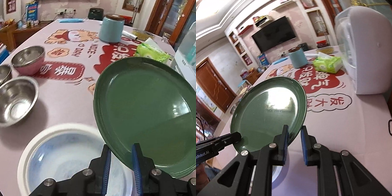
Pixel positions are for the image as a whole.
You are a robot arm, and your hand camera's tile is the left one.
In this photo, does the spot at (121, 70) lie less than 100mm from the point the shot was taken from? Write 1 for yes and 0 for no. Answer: 0
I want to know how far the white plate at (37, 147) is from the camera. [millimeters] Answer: Approximately 230mm
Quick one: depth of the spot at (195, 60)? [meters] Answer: Approximately 0.356m
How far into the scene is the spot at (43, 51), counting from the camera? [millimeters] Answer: Approximately 380mm
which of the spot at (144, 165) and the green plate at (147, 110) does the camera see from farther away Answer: The green plate at (147, 110)
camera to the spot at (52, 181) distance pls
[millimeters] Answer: Approximately 65mm
